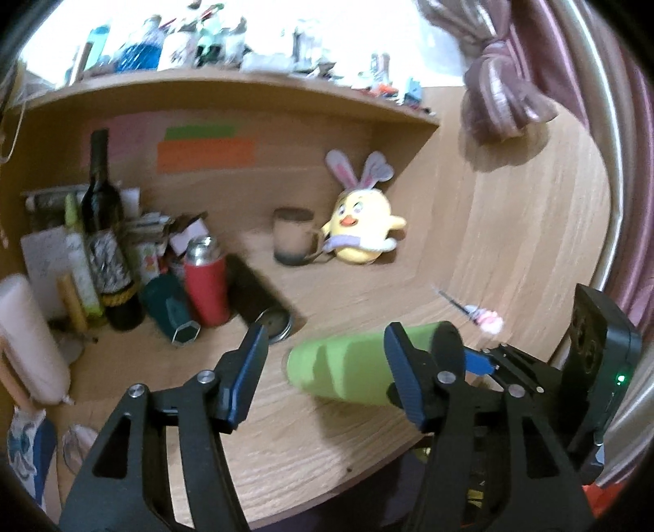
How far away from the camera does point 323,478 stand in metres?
0.169

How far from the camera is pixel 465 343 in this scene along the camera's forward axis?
35.9cm

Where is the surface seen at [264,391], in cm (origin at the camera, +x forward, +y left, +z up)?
(26.1, 7.3, -14.6)

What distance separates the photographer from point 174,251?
1.323 feet

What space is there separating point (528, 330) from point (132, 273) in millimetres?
686

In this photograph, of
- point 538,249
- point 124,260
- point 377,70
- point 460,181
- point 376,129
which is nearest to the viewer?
point 124,260

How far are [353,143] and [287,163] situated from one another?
19.3cm

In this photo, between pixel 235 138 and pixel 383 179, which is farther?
pixel 383 179

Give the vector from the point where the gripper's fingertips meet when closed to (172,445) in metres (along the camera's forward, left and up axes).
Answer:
(0.036, 0.154, -0.146)

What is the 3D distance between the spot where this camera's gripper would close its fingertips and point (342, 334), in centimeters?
25.1

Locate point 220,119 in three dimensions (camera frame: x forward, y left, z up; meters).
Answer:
(0.413, 0.216, 0.296)

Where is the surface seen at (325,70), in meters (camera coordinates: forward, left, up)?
(0.272, 0.001, 0.272)

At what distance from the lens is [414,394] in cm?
7.3

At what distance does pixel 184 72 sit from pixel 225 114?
24.1 centimetres

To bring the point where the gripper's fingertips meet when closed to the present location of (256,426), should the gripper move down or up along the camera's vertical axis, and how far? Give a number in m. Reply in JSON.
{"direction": "down", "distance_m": 0.132}

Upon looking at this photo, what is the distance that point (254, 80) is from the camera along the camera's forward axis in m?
0.241

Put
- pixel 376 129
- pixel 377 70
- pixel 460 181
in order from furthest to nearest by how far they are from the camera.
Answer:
pixel 376 129
pixel 377 70
pixel 460 181

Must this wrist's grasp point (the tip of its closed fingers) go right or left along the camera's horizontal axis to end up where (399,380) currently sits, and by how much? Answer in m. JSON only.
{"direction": "right", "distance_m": 0.029}

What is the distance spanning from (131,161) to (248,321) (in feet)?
1.291

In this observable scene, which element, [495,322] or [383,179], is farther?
[383,179]

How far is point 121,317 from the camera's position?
281 mm

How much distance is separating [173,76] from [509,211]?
54.9cm

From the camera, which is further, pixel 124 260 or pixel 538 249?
pixel 538 249

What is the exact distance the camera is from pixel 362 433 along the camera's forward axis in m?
0.219

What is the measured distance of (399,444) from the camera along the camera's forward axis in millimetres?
205

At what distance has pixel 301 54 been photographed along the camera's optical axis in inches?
15.32

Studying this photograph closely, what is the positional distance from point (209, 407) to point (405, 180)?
1.955 ft
